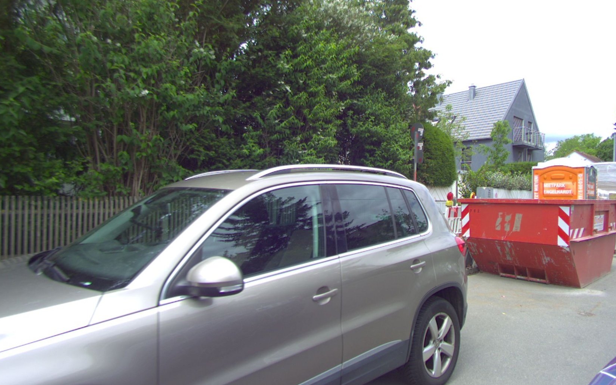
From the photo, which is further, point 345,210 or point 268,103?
point 268,103

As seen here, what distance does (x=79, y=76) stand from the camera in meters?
4.52

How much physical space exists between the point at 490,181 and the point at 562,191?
3.69 metres

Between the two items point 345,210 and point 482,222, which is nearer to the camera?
point 345,210

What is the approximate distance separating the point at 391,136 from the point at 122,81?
5.43m

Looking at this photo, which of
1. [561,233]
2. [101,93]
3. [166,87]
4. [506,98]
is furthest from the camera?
[506,98]

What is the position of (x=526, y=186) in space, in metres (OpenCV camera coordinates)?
(8.02, -0.22, 13.46)

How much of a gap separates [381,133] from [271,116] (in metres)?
2.90

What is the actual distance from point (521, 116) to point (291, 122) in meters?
31.5

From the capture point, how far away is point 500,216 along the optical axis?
6316mm

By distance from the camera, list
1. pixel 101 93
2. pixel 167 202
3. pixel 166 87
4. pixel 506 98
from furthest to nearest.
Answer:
pixel 506 98 → pixel 166 87 → pixel 101 93 → pixel 167 202

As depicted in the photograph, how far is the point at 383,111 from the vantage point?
799cm

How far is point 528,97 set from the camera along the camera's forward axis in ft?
106

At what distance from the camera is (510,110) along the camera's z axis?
29866mm

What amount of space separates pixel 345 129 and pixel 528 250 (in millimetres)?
4067

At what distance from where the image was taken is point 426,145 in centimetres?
929

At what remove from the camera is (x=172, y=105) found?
5156 mm

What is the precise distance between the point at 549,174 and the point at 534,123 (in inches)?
1161

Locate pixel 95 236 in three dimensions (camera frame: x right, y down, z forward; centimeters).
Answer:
(-157, 32, 276)

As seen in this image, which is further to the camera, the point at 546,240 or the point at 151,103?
the point at 546,240

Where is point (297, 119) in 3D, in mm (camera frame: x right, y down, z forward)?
(-199, -1337, 7007)

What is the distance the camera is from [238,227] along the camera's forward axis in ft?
11.2

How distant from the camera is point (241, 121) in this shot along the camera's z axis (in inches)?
268
